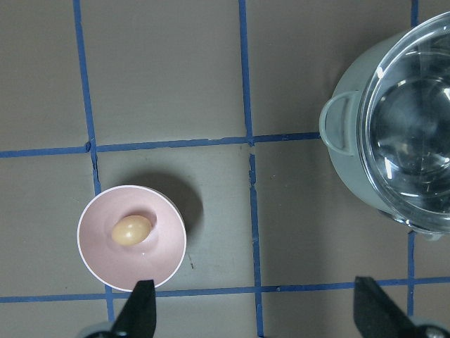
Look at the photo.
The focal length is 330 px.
Does reaching the egg mean moving the hand left or right? Tell me briefly.
I'm going with left.
What's the planar correction from the current tool axis to the pot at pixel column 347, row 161? Answer in a sentence.
The move is 133 mm to the right and 41 mm up.
